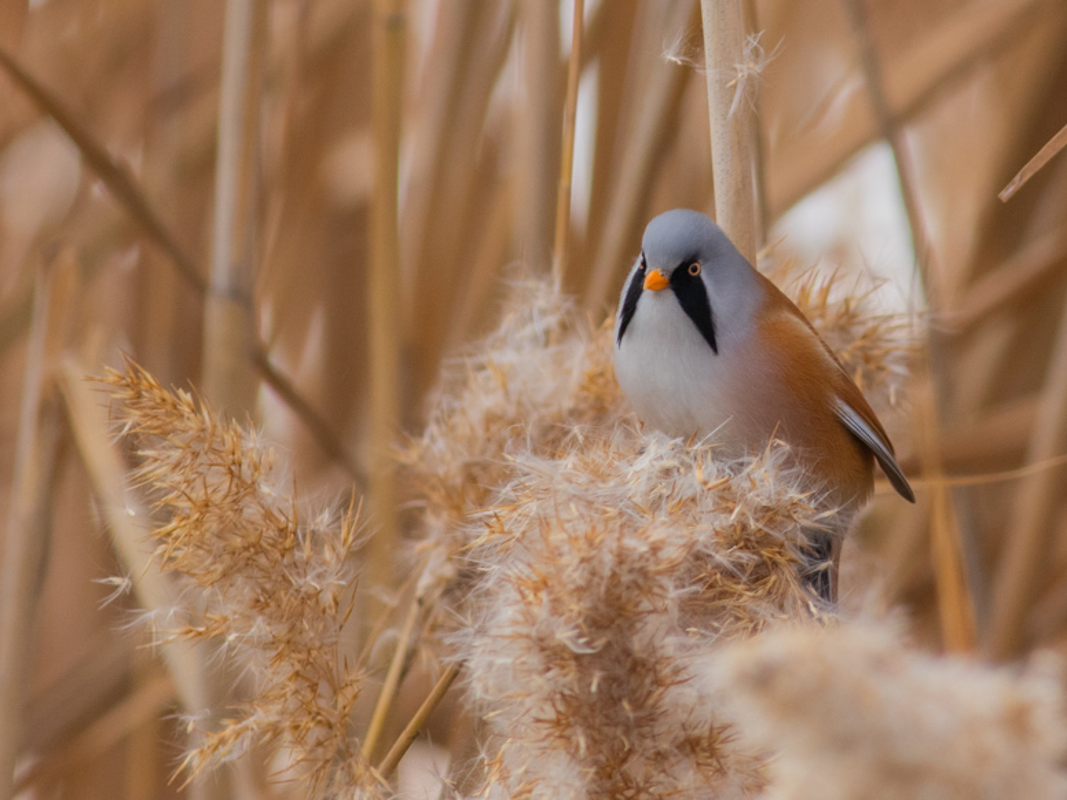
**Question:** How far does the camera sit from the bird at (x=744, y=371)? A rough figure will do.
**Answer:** 397 millimetres.

